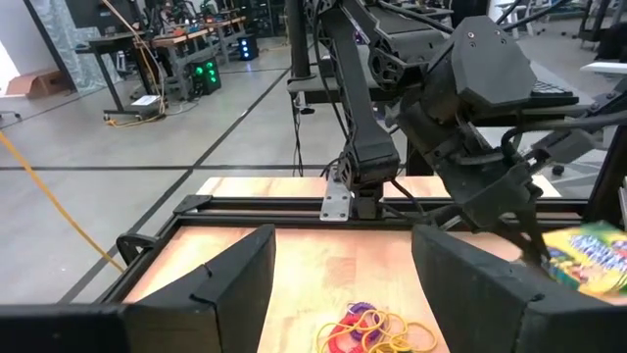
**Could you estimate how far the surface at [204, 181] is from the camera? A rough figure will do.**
Around 2502 millimeters.

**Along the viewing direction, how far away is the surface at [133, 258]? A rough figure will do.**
Around 569 millimeters.

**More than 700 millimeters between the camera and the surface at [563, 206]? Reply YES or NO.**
NO.

